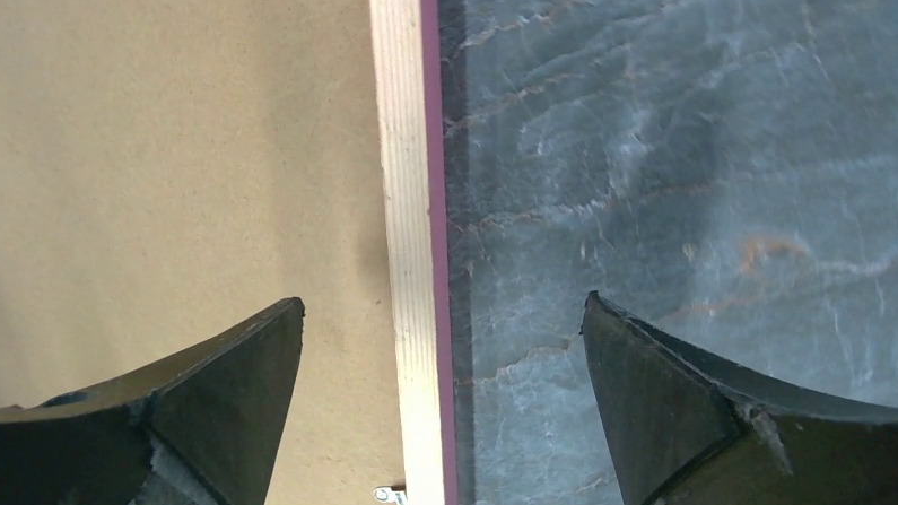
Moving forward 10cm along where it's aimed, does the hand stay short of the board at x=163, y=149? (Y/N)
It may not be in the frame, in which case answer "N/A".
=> N
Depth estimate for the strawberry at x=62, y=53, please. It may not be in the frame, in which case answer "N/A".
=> N/A
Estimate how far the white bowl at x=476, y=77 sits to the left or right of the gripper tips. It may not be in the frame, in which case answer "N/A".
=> N/A
